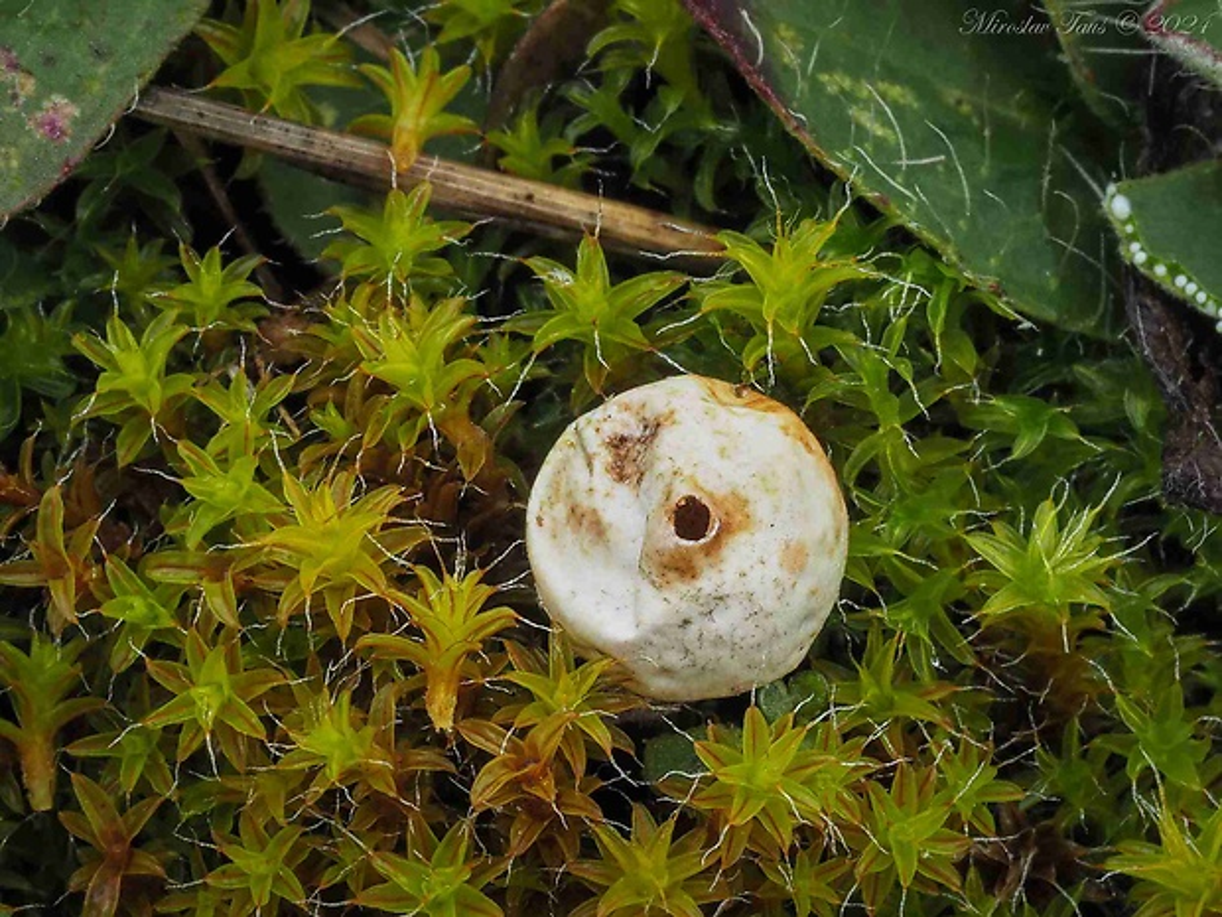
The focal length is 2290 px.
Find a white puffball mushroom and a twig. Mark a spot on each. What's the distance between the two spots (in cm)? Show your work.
White puffball mushroom: pixel (688, 537), depth ≈ 6.5 cm
Twig: pixel (442, 180), depth ≈ 7.8 cm
Difference in the image plane ≈ 1.4 cm
Depth difference = 7.8 - 6.5 = 1.3 cm
Total distance = √(difference in the image plane² + depth difference²) = √(1.4² + 1.3²) = 1.9 cm
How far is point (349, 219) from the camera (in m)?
0.076
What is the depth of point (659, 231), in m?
0.078
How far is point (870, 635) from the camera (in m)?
0.072
